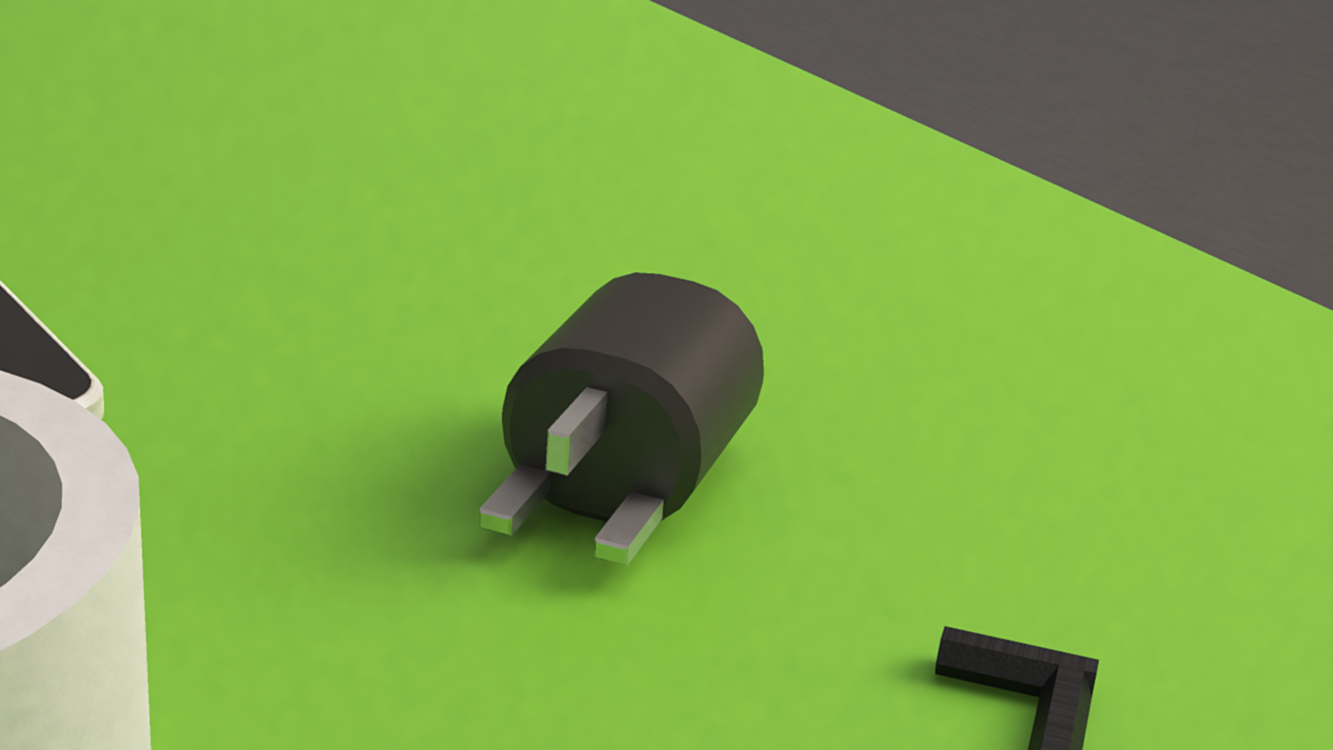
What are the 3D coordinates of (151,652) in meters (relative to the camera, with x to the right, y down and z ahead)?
(-0.084, 0.045, 0.340)

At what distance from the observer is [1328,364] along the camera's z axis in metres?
0.473

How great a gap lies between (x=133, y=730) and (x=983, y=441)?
7.76 inches

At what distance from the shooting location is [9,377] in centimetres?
31.9

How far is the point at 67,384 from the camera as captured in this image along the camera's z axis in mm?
402

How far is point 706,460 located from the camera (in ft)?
1.240

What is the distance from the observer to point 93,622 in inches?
10.72

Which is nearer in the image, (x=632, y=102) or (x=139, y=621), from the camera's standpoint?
(x=139, y=621)

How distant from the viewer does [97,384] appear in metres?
0.404

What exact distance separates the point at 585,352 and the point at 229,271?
0.132m

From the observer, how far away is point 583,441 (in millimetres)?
364

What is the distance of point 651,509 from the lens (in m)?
0.373

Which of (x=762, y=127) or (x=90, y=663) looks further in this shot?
(x=762, y=127)

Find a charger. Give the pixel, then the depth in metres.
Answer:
[626,408], 0.372 metres

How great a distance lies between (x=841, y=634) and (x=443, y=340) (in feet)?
0.428

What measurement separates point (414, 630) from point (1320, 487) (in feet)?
0.618

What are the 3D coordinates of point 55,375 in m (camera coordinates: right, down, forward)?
(-0.119, 0.000, 0.405)
